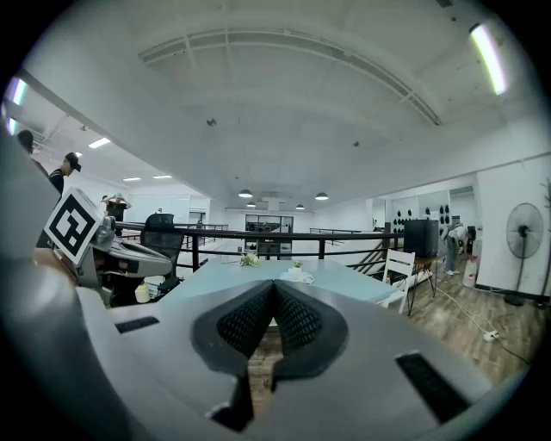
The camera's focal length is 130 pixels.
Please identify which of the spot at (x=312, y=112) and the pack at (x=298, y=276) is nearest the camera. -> pack at (x=298, y=276)
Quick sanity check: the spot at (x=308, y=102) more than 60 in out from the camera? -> Yes
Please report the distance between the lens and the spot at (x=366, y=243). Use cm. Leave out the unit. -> 314.8
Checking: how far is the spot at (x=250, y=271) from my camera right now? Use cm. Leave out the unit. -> 85.9
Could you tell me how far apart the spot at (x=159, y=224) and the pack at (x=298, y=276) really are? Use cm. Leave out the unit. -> 130.1
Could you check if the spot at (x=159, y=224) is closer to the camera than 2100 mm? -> Yes
